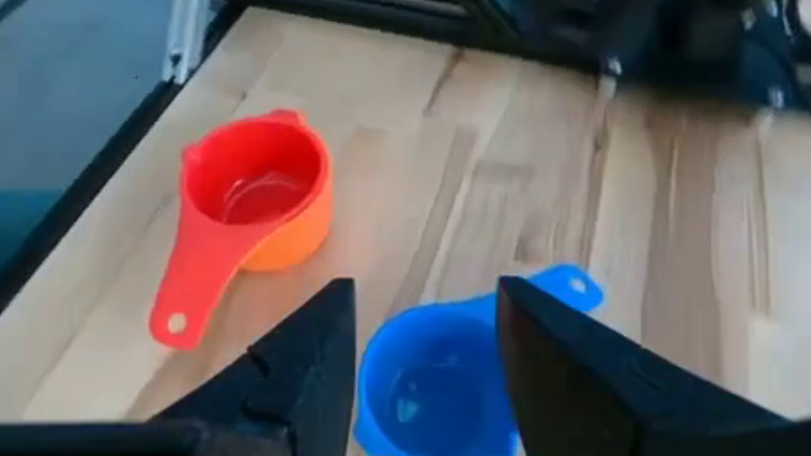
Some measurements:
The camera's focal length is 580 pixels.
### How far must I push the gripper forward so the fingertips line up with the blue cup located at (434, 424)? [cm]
13.0 centimeters

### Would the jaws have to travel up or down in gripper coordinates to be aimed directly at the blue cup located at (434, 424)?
down

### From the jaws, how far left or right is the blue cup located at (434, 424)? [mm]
17 millimeters right

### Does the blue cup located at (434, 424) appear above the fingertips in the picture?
no

